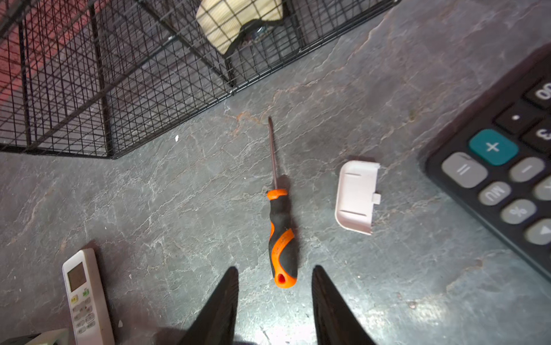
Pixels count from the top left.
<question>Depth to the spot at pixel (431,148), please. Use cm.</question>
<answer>15.7 cm</answer>
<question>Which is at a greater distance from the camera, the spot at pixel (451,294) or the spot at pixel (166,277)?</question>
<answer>the spot at pixel (166,277)</answer>
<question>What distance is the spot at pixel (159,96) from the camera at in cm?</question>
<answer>26.8 cm</answer>
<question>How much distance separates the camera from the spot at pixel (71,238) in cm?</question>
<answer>30.9 cm</answer>
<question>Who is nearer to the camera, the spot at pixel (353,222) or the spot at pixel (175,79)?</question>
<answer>the spot at pixel (353,222)</answer>
